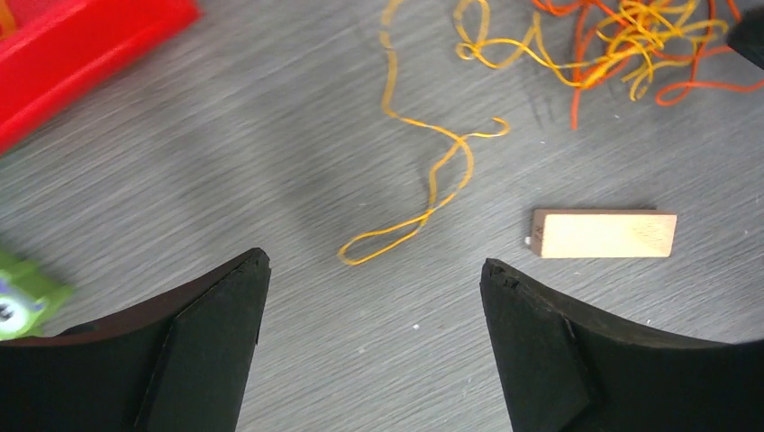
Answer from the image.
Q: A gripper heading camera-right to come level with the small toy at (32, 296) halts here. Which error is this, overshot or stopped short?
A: overshot
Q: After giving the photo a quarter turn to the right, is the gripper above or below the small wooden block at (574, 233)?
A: above
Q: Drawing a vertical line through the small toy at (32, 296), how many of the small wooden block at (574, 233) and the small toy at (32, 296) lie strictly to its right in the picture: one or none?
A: one
